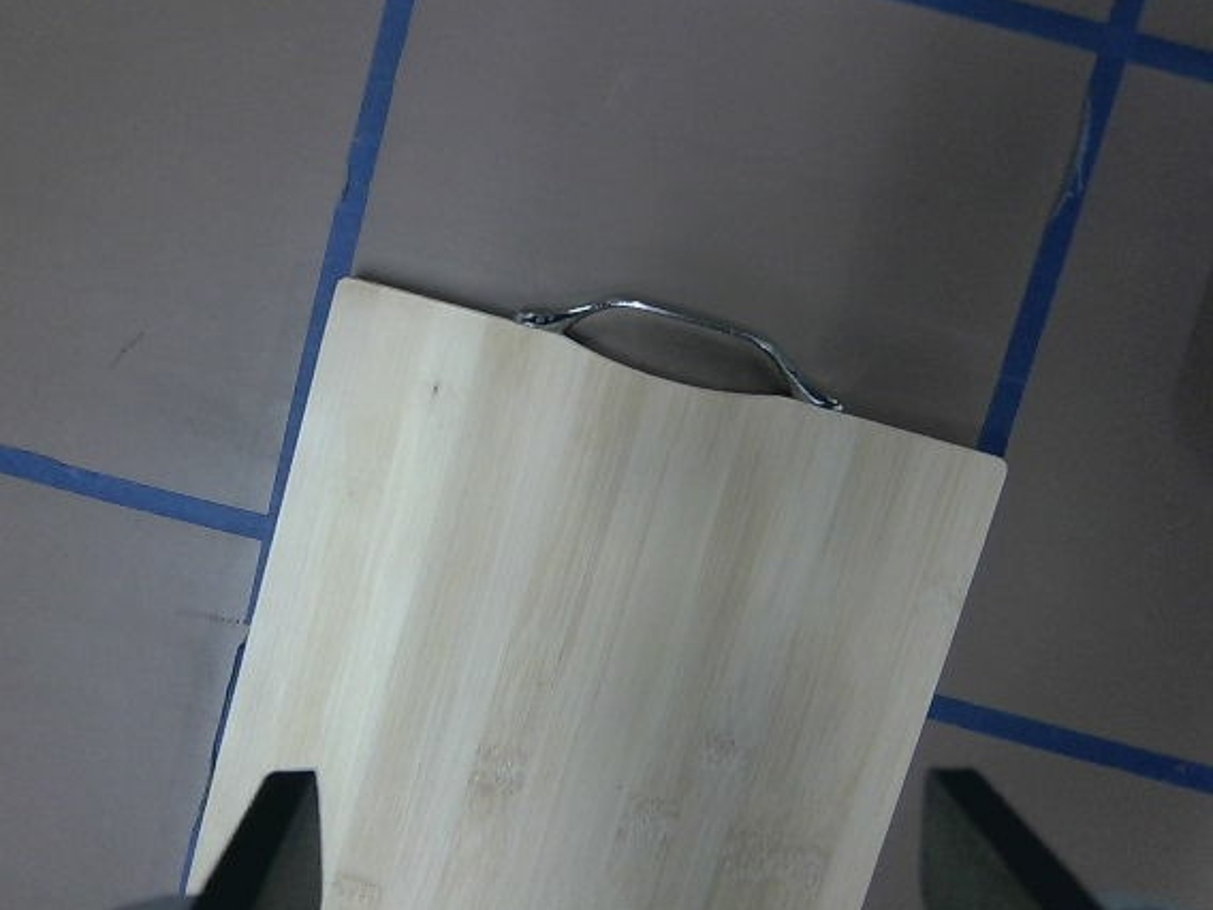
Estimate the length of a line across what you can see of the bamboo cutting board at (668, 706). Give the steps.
True size ≈ 23.7 cm
Edges: (261, 592), (903, 772)
Size in the image = √((903 - 261)² + (772 - 592)²) = 667 px
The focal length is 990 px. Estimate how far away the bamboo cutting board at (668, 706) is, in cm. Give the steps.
Distance from the camera = focal length · true size / size in the image = 990 · 23.7 / 667 = 35.2 cm
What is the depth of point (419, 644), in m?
0.353
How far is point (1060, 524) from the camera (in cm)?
35.1
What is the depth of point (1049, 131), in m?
0.337
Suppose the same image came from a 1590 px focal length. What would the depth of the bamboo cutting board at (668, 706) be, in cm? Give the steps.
Distance from the camera = focal length · true size / size in the image = 1590 · 23.7 / 667 = 56.5 cm
